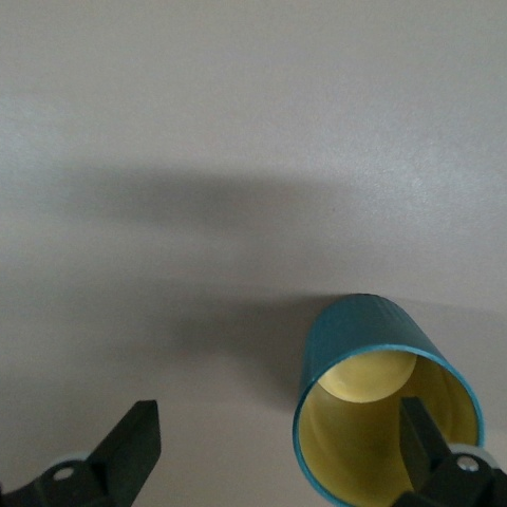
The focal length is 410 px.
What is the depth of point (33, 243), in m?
0.255
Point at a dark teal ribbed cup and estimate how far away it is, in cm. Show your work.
Position in the image: (362, 338)
Edges: (295, 447), (438, 352)
Apparent size = √((438 − 295)² + (447 − 352)²) = 172 px
Real size ≈ 7.5 cm
Depth = focal length × real size ÷ apparent size = 410 × 7.5 ÷ 172 = 17.9 cm
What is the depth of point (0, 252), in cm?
25.7
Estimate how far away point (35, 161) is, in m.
0.248
